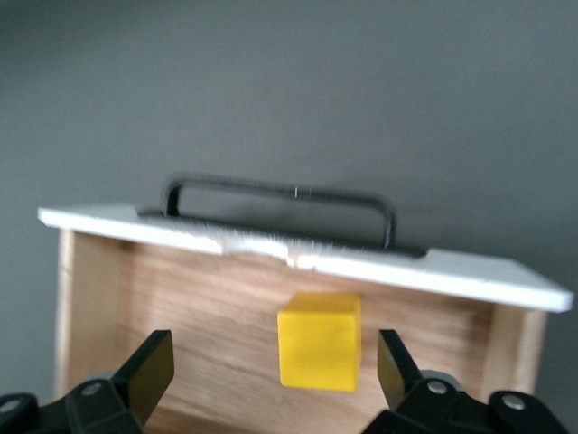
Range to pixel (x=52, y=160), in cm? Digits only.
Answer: 44.4
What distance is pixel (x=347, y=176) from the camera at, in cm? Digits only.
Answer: 35.9
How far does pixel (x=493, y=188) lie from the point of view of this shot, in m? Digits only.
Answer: 0.328
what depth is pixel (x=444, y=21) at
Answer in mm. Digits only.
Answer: 319
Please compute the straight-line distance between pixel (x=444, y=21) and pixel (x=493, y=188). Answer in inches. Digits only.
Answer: 6.4
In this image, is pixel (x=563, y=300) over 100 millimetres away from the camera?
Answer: Yes
